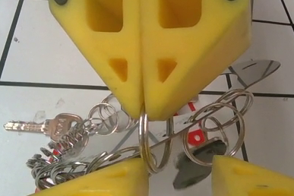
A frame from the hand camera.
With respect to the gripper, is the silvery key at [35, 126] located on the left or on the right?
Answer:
Left, that's it.
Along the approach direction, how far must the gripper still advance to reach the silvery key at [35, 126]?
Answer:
Looks like 4.3 inches.
